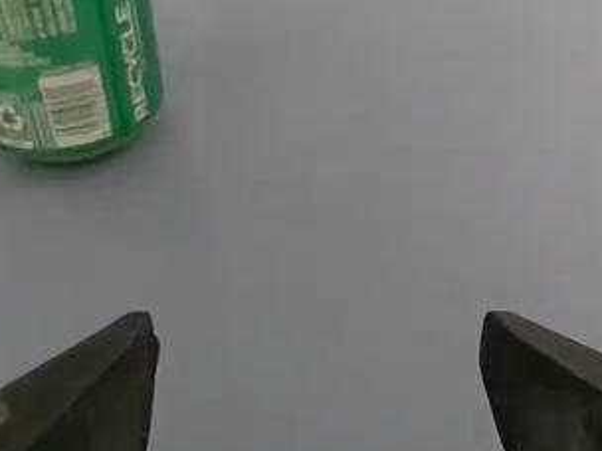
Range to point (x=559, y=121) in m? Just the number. 0.248
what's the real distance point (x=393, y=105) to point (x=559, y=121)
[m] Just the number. 0.062
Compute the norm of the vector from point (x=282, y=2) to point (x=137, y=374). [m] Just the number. 0.251
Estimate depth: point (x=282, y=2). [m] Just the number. 0.308
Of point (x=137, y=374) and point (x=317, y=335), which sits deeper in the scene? point (x=317, y=335)
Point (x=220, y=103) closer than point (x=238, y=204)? no
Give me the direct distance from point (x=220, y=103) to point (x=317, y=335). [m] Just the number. 0.114
